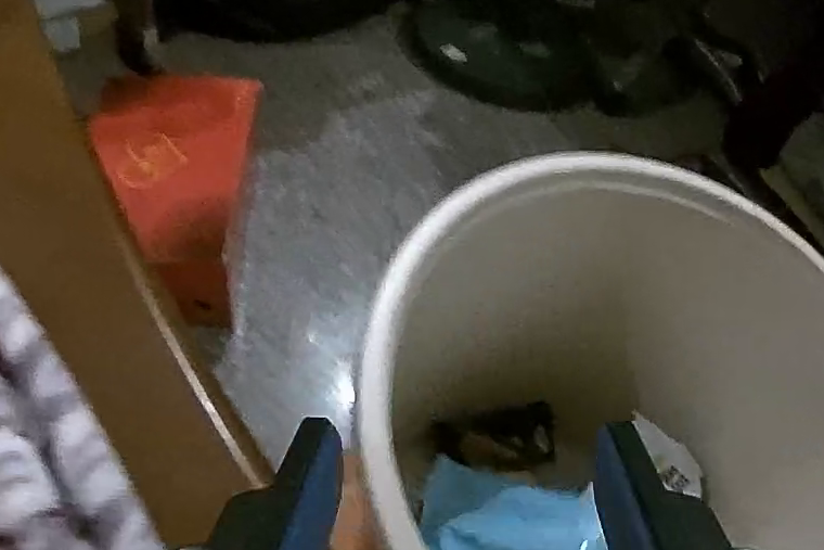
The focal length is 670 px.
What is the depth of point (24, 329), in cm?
17.6
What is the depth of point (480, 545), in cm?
32.4
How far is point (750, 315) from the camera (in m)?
0.344
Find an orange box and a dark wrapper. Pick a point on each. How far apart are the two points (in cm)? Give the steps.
Orange box: pixel (181, 177), depth ≈ 69.3 cm
Dark wrapper: pixel (498, 432), depth ≈ 46.2 cm
Difference across the image ≈ 40.5 cm
Depth difference = 69.3 − 46.2 = 23.1 cm
Total distance = √(difference across the image² + depth difference²) = √(40.5² + 23.1²) = 46.6 cm
